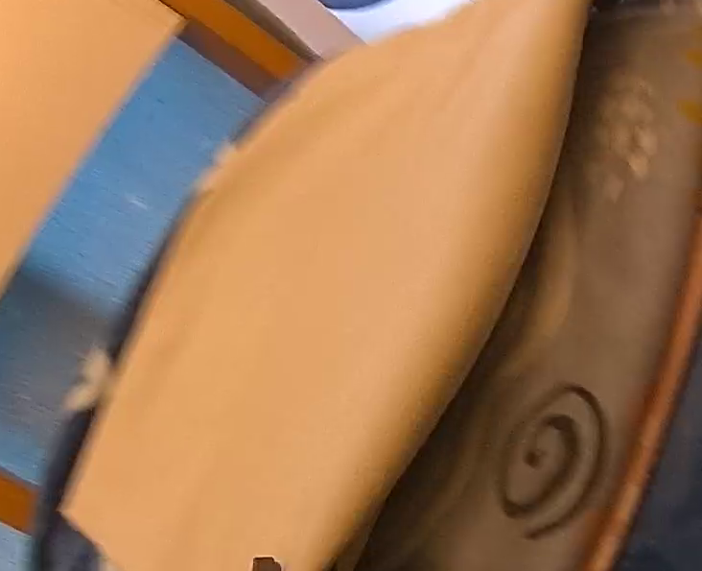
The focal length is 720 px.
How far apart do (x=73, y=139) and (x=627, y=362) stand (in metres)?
0.39

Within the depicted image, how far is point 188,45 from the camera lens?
51.3cm

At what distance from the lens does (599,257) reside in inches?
7.40

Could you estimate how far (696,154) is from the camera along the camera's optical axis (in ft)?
0.63

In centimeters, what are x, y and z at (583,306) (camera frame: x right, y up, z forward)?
(6.1, -0.4, 18.3)

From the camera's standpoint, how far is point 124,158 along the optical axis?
1.731 feet

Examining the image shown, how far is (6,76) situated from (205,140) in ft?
0.57

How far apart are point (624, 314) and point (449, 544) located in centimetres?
7.3

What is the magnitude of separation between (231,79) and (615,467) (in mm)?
454

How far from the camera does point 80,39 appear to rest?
1.459 ft

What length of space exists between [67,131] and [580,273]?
36.6 cm

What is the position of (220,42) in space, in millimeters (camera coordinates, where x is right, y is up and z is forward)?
(-92, 180, 498)

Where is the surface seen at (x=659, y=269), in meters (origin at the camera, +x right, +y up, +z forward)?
(0.081, 0.006, 0.176)

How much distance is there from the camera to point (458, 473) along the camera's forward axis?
0.583 feet

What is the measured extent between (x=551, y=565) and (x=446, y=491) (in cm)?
3.7

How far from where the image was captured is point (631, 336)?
17.0 cm

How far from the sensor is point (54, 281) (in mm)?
503

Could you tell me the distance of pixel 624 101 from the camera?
0.21m
